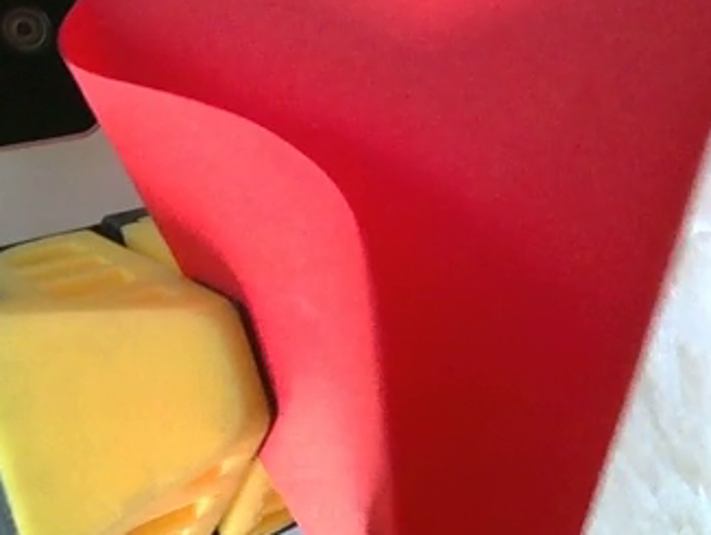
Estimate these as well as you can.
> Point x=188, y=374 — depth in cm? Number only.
10.1
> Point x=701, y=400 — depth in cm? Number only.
26.6
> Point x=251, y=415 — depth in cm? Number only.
10.1
